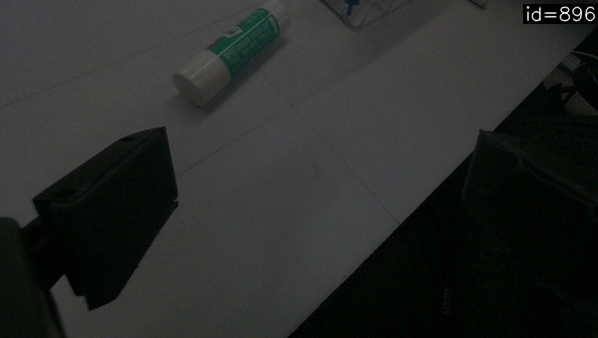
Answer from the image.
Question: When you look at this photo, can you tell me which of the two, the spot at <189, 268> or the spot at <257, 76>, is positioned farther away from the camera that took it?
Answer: Of the spot at <189, 268> and the spot at <257, 76>, the one farther from the camera is the spot at <257, 76>.

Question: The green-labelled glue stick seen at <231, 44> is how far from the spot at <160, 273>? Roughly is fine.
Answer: The straight-line distance between the spot at <160, 273> and the green-labelled glue stick seen at <231, 44> is 14 cm.

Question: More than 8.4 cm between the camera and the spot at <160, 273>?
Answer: Yes

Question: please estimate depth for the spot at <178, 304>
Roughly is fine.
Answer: From the look of it, the spot at <178, 304> is 15 cm from the camera.

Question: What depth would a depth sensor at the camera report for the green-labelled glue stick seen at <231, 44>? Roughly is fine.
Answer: From the look of it, the green-labelled glue stick seen at <231, 44> is 20 cm from the camera.

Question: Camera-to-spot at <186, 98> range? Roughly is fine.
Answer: Looking through the camera, the spot at <186, 98> is about 20 cm away.

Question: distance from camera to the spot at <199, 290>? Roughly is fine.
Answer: In camera coordinates, the spot at <199, 290> has a depth of 16 cm.

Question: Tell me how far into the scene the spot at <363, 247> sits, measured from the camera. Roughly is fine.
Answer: In camera coordinates, the spot at <363, 247> has a depth of 18 cm.

